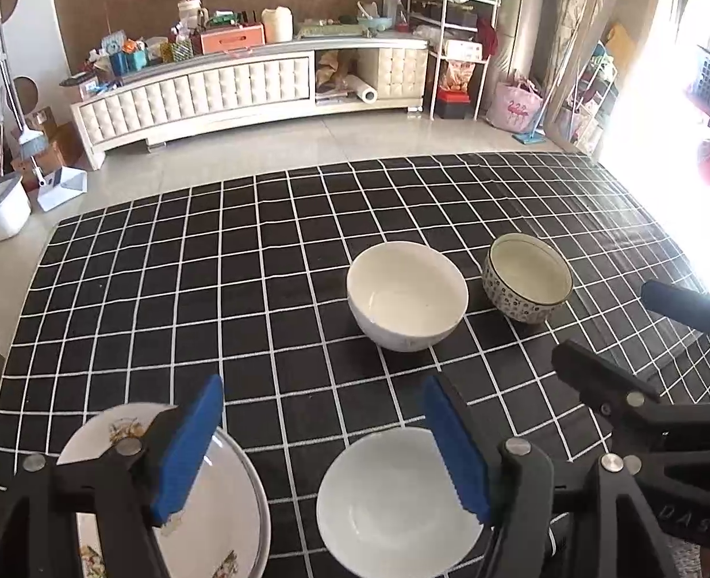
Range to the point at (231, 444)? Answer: Roughly 21.5 centimeters
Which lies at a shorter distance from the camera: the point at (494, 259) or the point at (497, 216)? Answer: The point at (494, 259)
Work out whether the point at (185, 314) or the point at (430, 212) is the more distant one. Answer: The point at (430, 212)
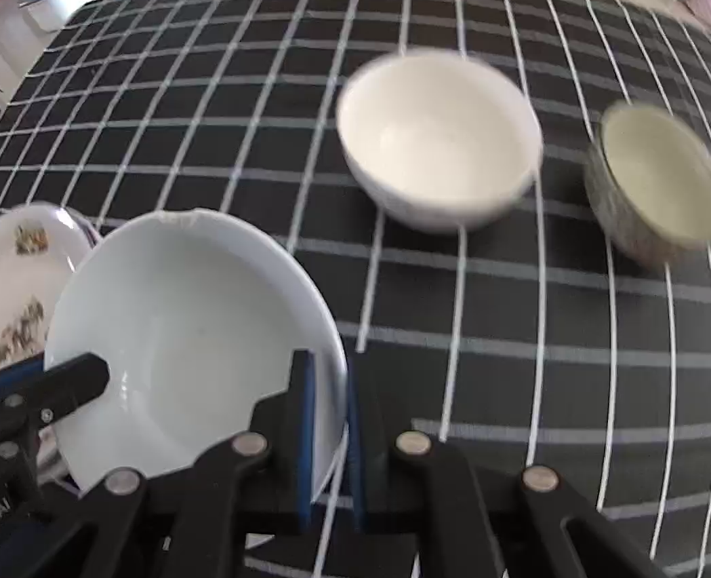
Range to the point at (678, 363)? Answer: Roughly 19.1 centimeters
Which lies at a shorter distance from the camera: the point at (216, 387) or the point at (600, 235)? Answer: The point at (216, 387)
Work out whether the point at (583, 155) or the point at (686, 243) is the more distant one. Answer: The point at (583, 155)
